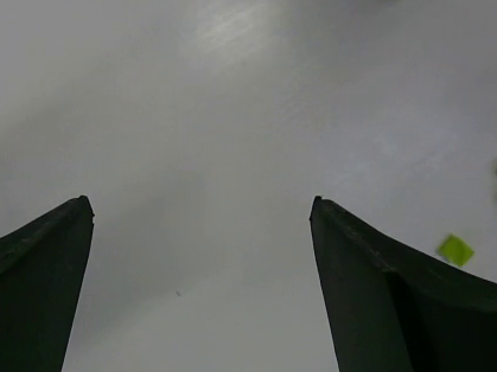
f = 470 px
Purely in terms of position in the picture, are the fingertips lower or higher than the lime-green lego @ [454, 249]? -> Higher.
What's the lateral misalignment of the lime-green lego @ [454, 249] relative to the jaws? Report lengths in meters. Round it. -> Right by 0.18 m.
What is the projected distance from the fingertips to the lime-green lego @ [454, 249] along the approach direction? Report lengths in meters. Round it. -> 0.08 m.
